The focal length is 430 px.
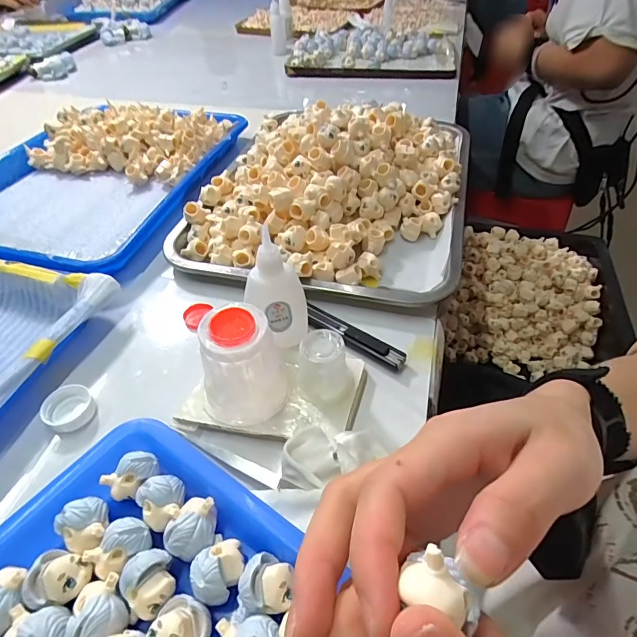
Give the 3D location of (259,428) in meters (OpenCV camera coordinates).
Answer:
(-0.037, 0.068, 0.263)

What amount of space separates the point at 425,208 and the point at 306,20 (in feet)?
2.417

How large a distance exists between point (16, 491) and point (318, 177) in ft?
1.061

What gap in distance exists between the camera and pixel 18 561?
20.9cm

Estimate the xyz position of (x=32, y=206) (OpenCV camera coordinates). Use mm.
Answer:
(-305, -120, 454)

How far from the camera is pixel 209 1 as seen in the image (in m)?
1.151

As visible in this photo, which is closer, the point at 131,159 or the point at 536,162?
the point at 131,159

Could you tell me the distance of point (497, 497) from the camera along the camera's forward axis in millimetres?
135

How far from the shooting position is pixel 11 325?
33.9cm

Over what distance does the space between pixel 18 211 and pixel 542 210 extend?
102.7 centimetres

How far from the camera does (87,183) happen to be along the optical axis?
0.490 metres

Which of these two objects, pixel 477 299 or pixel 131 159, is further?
pixel 477 299

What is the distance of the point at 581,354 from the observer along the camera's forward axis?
0.589m

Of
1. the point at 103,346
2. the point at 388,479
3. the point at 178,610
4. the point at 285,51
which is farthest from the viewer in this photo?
the point at 285,51

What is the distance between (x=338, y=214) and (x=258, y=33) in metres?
0.745

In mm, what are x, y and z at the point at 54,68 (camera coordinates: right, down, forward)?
(-474, -450, 765)

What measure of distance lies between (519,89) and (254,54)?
0.570 metres

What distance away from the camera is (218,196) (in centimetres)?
42.4

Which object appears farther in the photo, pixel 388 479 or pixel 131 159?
pixel 131 159

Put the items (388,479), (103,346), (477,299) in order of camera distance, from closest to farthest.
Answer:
1. (388,479)
2. (103,346)
3. (477,299)

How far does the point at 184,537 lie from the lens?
0.675 feet

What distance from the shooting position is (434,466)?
0.142 m

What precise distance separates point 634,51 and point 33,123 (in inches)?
40.15
